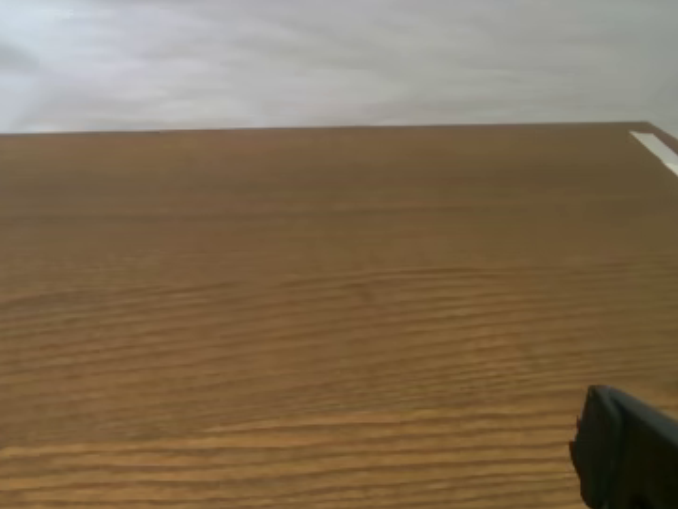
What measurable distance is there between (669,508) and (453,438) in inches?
9.98

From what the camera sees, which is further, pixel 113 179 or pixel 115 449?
pixel 113 179

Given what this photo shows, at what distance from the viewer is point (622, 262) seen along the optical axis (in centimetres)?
49.0

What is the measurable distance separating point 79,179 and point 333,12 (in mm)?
286

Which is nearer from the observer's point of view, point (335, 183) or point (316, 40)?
point (335, 183)

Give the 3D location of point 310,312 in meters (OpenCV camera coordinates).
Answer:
(-0.019, 0.037, 0.398)

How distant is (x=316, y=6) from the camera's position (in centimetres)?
57.9

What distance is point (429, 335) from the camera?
0.392 meters

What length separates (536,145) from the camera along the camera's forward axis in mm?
664

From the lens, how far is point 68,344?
0.348 meters

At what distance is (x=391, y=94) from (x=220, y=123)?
0.182 m

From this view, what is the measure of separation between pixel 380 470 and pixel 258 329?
0.384 feet

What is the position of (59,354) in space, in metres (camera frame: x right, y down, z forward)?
(-0.161, 0.058, 0.341)

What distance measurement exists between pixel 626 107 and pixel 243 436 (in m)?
0.626

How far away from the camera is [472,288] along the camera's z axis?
44.0 cm

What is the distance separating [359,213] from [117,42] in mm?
279

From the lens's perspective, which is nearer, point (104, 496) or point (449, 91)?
point (104, 496)

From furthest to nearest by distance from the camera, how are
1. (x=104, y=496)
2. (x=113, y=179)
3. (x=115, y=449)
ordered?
(x=113, y=179) > (x=115, y=449) > (x=104, y=496)

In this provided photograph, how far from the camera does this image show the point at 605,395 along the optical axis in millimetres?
97

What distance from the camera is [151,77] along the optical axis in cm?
57.6

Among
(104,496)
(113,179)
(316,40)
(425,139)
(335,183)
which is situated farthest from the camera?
(425,139)

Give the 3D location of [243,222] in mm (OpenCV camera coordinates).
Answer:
(-76, -25, 479)

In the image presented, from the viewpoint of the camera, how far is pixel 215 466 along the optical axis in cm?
29.4
